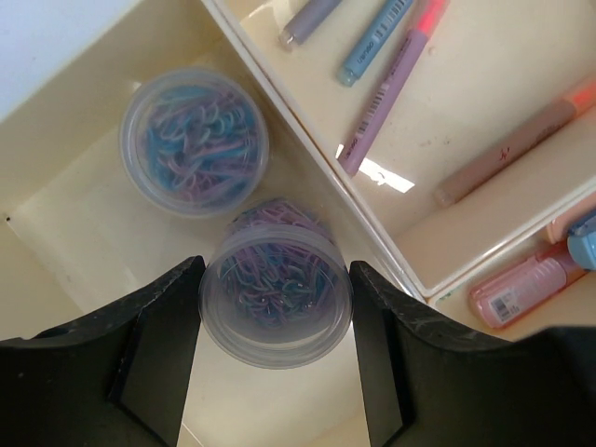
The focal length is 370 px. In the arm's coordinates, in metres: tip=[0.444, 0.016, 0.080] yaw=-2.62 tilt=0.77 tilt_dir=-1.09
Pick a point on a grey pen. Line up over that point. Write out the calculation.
Grey pen: at (304, 14)
Going straight down, the gripper lands at: (277, 268)
Gap right in the image ≈ 0.013 m
Gap up in the image ≈ 0.117 m
Image right, in the arm's axes = (cos(yaw), sin(yaw)) = (cos(-2.62), sin(-2.62)) = (-0.867, -0.498)
Image up, in the arm's axes = (-sin(yaw), cos(yaw)) = (0.498, -0.867)
Move = gap right × image right + gap up × image up = 0.013 × (-0.867, -0.498) + 0.117 × (0.498, -0.867) = (0.047, -0.108) m
Target = tip + move = (0.444, 0.016) + (0.047, -0.108) = (0.491, -0.092) m
Distance to move = √(0.047² + (-0.108)²) = 0.118 m
Lined up before moving (within 0.02 m)? 0.118 ≥ 0.02, so no
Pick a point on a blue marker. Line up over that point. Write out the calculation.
Blue marker: at (373, 39)
Going straight down, the gripper lands at: (277, 268)
Gap right in the image ≈ 0.047 m
Gap up in the image ≈ 0.104 m
Image right, in the arm's axes = (cos(yaw), sin(yaw)) = (cos(-2.62), sin(-2.62)) = (-0.867, -0.498)
Image up, in the arm's axes = (-sin(yaw), cos(yaw)) = (0.498, -0.867)
Move = gap right × image right + gap up × image up = 0.047 × (-0.867, -0.498) + 0.104 × (0.498, -0.867) = (0.011, -0.114) m
Target = tip + move = (0.444, 0.016) + (0.011, -0.114) = (0.455, -0.098) m
Distance to move = √(0.011² + (-0.114)²) = 0.115 m
Lined up before moving (within 0.02 m)? 0.115 ≥ 0.02, so no
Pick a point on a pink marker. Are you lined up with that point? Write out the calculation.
Pink marker: at (509, 293)
Going straight down, the gripper lands at: (277, 268)
Gap right in the image ≈ 0.124 m
Gap up in the image ≈ -0.024 m
Image right, in the arm's axes = (cos(yaw), sin(yaw)) = (cos(-2.62), sin(-2.62)) = (-0.867, -0.498)
Image up, in the arm's axes = (-sin(yaw), cos(yaw)) = (0.498, -0.867)
Move = gap right × image right + gap up × image up = 0.124 × (-0.867, -0.498) + (-0.024) × (0.498, -0.867) = (-0.119, -0.041) m
Target = tip + move = (0.444, 0.016) + (-0.119, -0.041) = (0.325, -0.025) m
Distance to move = √((-0.119)² + (-0.041)²) = 0.126 m
Lined up (within 0.02 m)? 0.126 ≥ 0.02, so no
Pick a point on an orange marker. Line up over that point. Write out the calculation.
Orange marker: at (565, 109)
Going straight down, the gripper lands at: (277, 268)
Gap right in the image ≈ 0.148 m
Gap up in the image ≈ 0.072 m
Image right, in the arm's axes = (cos(yaw), sin(yaw)) = (cos(-2.62), sin(-2.62)) = (-0.867, -0.498)
Image up, in the arm's axes = (-sin(yaw), cos(yaw)) = (0.498, -0.867)
Move = gap right × image right + gap up × image up = 0.148 × (-0.867, -0.498) + 0.072 × (0.498, -0.867) = (-0.092, -0.136) m
Target = tip + move = (0.444, 0.016) + (-0.092, -0.136) = (0.352, -0.120) m
Distance to move = √((-0.092)² + (-0.136)²) = 0.164 m
Lined up before moving (within 0.02 m)? 0.164 ≥ 0.02, so no
